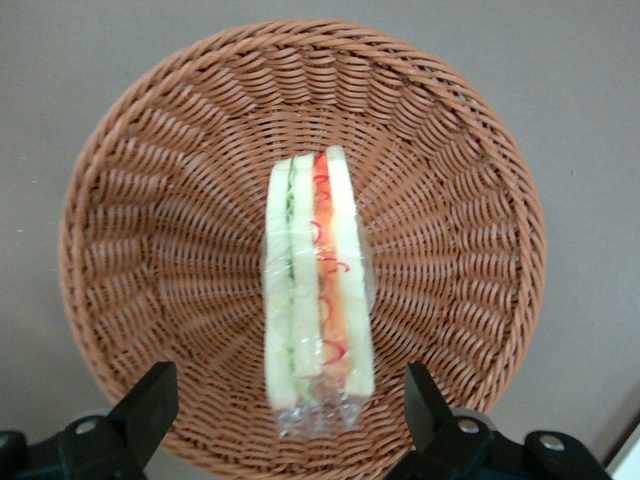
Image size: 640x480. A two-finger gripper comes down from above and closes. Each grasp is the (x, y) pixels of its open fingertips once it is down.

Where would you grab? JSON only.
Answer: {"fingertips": [[252, 300], [376, 393]]}

